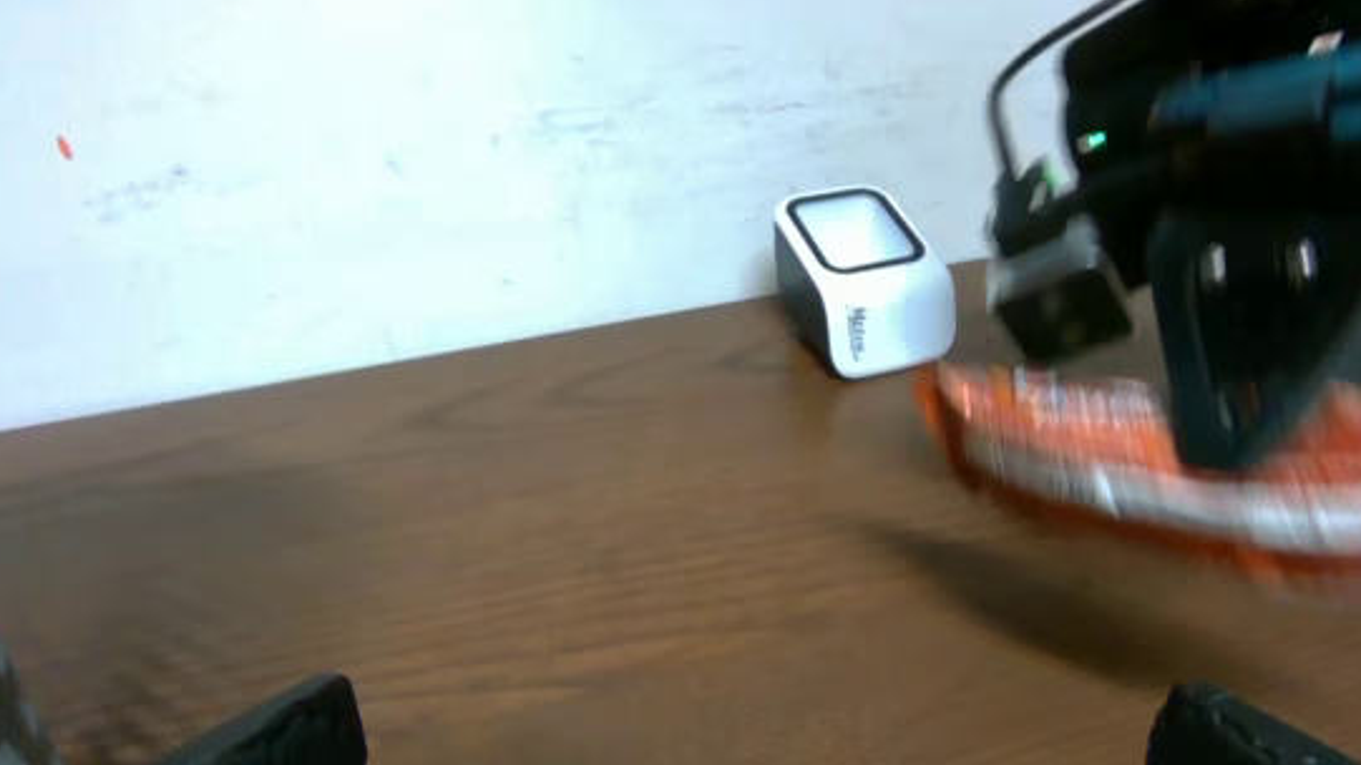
- measured depth of the white barcode scanner: 19.4in.
- width (the white barcode scanner): 4.2in.
